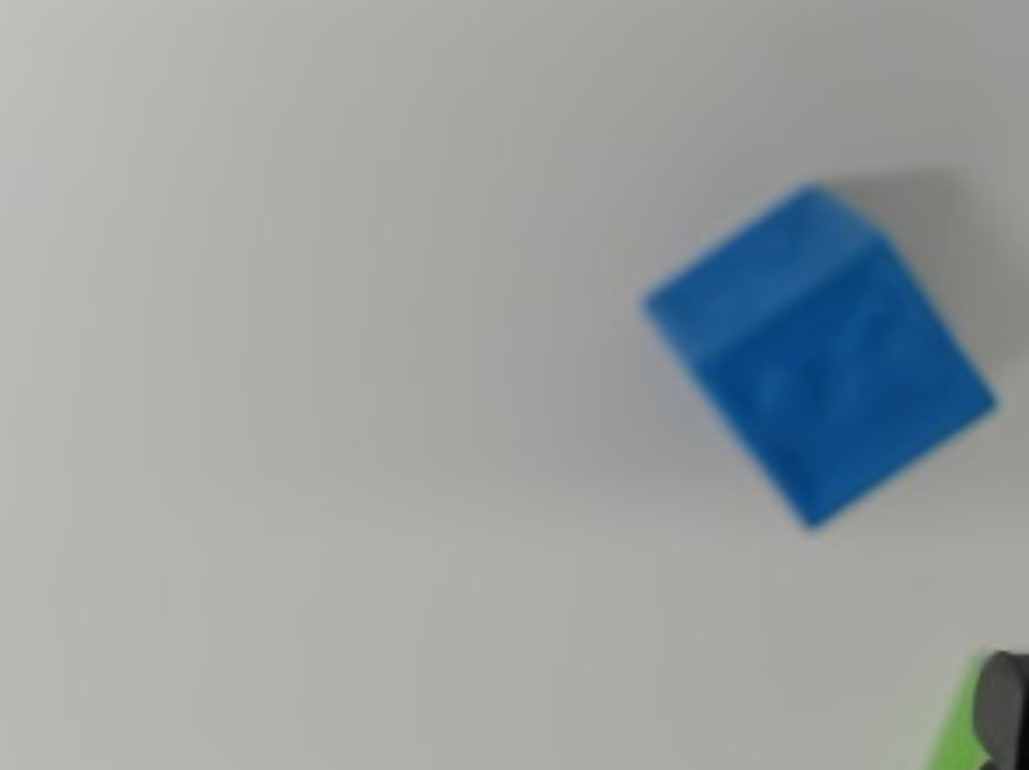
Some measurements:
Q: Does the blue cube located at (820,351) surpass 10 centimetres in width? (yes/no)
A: no
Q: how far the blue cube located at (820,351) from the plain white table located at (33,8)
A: They're about 21.0 centimetres apart.
